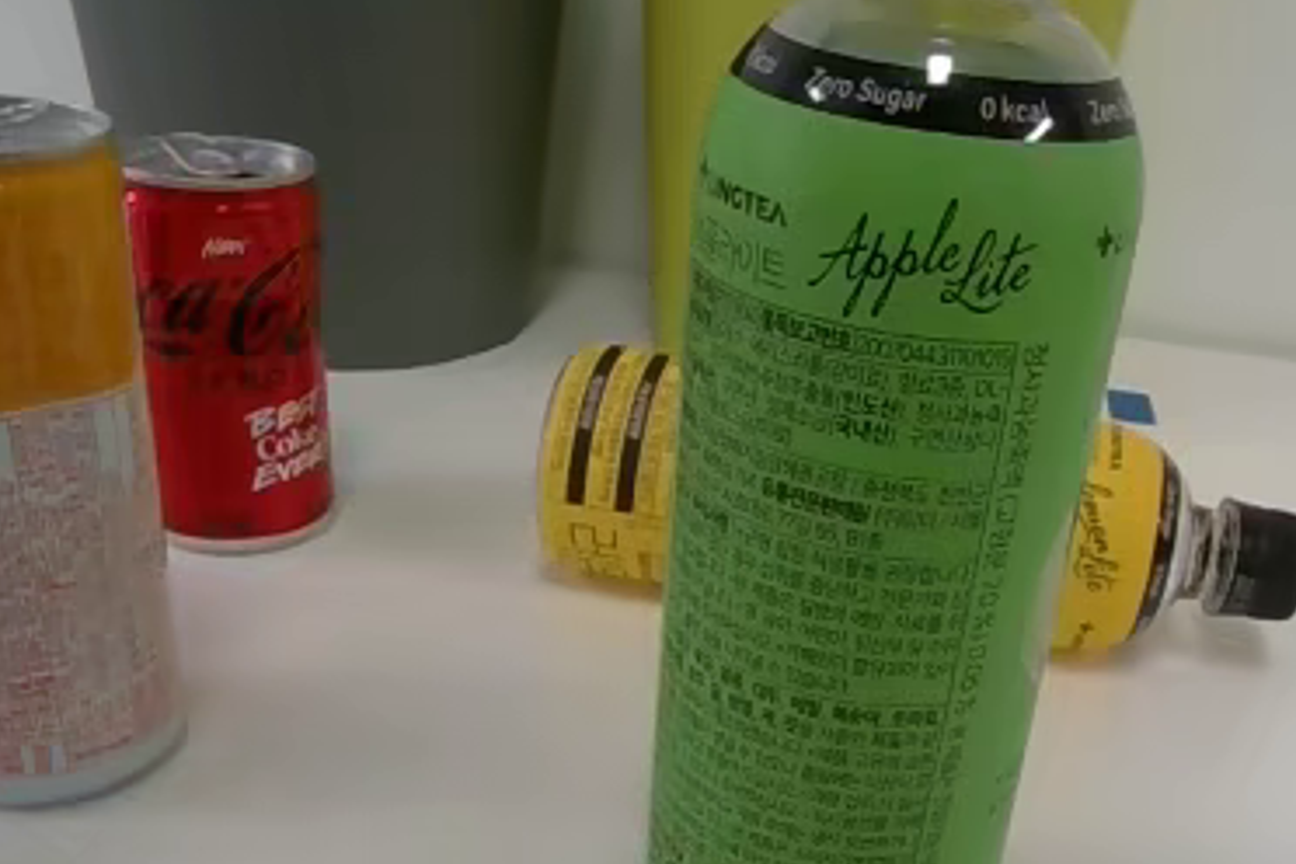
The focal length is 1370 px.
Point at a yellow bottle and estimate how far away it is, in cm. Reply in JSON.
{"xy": [607, 451], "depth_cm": 35.7}
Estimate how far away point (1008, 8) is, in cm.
17.1
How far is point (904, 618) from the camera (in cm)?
19.1
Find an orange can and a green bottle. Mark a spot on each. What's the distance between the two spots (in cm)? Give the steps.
Orange can: at (67, 566), depth ≈ 25.8 cm
Green bottle: at (914, 235), depth ≈ 16.6 cm
Difference across the image ≈ 15.8 cm
Depth difference = 25.8 - 16.6 = 9.2 cm
Straight-line distance = √(difference across the image² + depth difference²) = √(15.8² + 9.2²) = 18.3 cm
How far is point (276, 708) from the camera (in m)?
0.321
